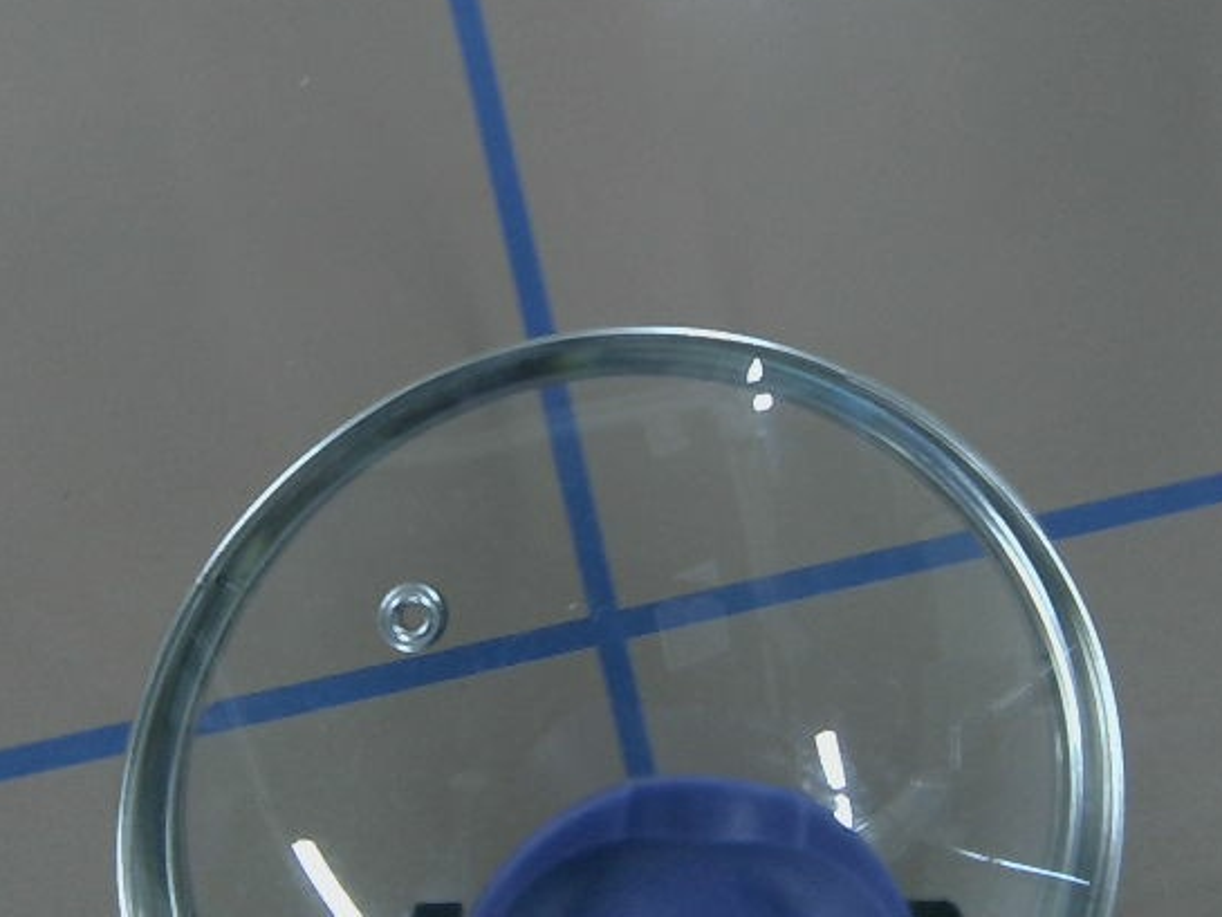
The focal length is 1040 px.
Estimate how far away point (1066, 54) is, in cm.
36.8
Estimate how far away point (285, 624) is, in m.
0.349
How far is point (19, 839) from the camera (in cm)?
34.1
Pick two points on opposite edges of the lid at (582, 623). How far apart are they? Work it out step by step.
Physical span ≈ 18.1 cm
Edges: (178, 623), (1088, 623)
Span in the image = 1088 − 178 = 910 px
